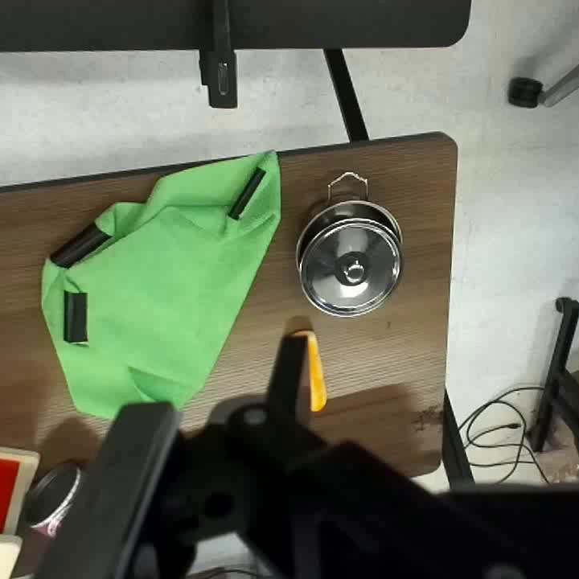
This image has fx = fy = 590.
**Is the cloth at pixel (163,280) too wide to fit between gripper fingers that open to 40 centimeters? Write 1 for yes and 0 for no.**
0

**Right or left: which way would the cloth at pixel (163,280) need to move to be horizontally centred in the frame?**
right

